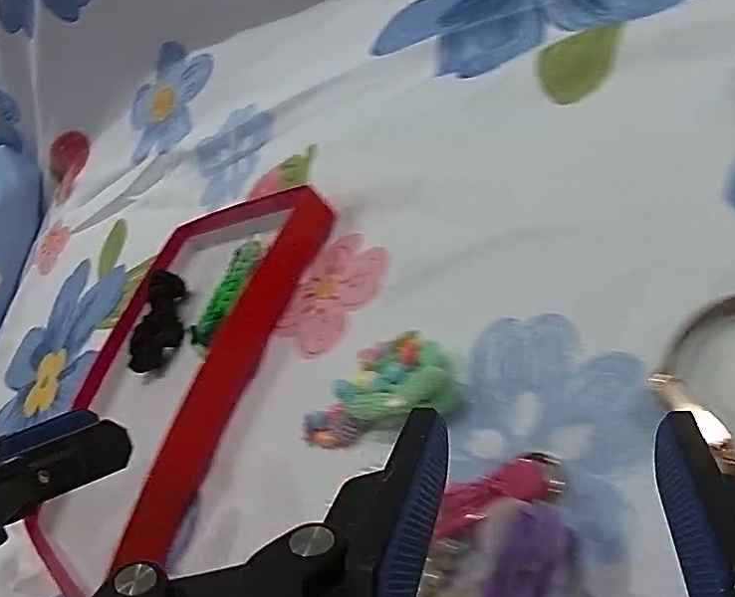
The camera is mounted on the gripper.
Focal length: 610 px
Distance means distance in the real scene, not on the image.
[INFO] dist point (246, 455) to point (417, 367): 11 cm.
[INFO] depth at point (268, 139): 51 cm.
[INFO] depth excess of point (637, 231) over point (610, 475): 5 cm.
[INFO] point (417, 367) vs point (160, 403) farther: Point (160, 403).
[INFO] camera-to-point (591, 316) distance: 22 cm.
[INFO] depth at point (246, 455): 30 cm.
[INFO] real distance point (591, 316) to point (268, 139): 37 cm.
